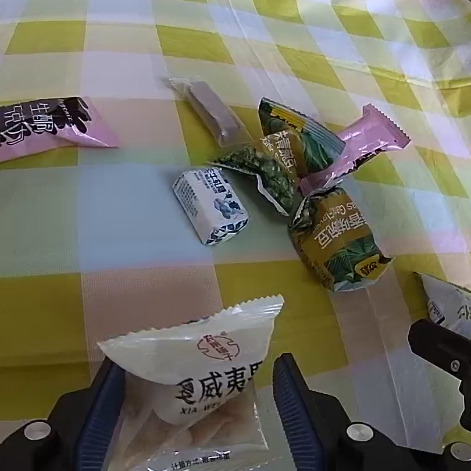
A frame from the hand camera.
### Give an estimate of the overall length of the small blue-and-white candy at pixel (212,205).
3.6 cm

### Tell me if the small blue-and-white candy at pixel (212,205) would slide into a 4 cm opening without touching the sides. Yes or no?
yes

### How far is the checked tablecloth at pixel (23,295) from the pink chocolate packet at pixel (29,132)?
7.2 cm

### How do the small blue-and-white candy at pixel (212,205) and the checked tablecloth at pixel (23,295) compare, which is closer to the camera?
the checked tablecloth

